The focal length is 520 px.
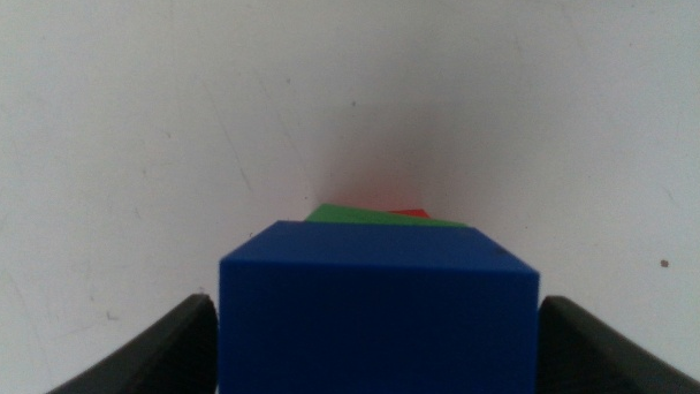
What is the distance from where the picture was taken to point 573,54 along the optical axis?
9.05 inches

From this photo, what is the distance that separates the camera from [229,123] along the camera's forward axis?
23.2 cm

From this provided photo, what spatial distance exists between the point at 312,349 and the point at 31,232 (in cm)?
18.9

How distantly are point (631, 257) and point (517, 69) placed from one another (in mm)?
98

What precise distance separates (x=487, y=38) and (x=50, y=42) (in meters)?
0.193

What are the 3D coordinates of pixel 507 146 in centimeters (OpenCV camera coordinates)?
(7.0, -2.2, 23.3)

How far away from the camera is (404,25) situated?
0.231 m

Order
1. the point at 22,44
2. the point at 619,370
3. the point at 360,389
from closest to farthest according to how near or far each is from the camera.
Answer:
the point at 619,370
the point at 360,389
the point at 22,44

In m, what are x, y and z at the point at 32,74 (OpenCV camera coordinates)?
(-0.141, -0.054, 0.231)

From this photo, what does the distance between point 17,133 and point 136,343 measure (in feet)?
0.611

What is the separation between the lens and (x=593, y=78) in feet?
0.755

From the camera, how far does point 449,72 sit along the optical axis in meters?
0.232

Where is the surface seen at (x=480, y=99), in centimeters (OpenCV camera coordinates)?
(5.8, -4.3, 23.2)

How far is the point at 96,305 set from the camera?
23.7 centimetres

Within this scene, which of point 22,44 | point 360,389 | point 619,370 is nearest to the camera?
point 619,370

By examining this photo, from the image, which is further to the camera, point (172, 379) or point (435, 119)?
point (435, 119)

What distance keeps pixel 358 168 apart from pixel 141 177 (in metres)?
0.098

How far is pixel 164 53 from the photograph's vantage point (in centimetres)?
23.0

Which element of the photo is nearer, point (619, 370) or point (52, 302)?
point (619, 370)

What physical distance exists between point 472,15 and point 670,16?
0.085m

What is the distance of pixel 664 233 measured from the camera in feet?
0.765

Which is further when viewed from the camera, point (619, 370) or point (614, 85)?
point (614, 85)

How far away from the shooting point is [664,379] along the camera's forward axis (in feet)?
0.268
